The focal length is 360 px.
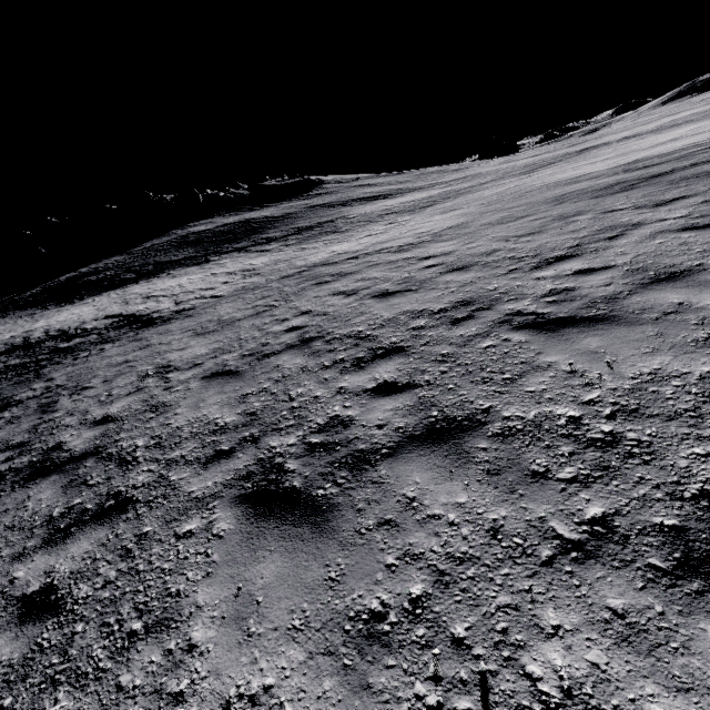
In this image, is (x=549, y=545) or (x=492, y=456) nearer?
(x=549, y=545)

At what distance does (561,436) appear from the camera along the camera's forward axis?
307 cm

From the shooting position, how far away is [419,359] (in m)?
5.03

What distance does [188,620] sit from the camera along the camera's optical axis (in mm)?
2678

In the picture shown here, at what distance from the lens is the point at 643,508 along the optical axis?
234 centimetres

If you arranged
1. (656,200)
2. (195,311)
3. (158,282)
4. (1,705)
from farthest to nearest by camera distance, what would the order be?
(158,282) → (195,311) → (656,200) → (1,705)

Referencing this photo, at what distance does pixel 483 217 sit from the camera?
14023mm

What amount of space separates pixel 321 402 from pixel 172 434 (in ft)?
8.05

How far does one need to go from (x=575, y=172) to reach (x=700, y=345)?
19.4m

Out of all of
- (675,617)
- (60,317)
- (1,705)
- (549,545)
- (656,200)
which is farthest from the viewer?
(60,317)

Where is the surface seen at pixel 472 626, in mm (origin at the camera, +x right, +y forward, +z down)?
(686, 2082, 1591)

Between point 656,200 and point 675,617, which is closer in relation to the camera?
point 675,617

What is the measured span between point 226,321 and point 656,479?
1069cm

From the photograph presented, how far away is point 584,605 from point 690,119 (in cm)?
4548

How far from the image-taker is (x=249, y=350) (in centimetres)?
780

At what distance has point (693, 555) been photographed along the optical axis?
2.04 metres

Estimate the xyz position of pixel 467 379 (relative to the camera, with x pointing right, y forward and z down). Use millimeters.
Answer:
(1344, 4238, 298)

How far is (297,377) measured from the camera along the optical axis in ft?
18.9

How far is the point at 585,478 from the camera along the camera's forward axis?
8.74 feet

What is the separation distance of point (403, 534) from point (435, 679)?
0.90 metres

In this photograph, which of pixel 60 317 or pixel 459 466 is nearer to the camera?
pixel 459 466

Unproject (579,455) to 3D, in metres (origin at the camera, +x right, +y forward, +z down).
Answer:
(1.80, 2.85, 0.81)

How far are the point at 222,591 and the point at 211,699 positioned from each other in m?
0.69
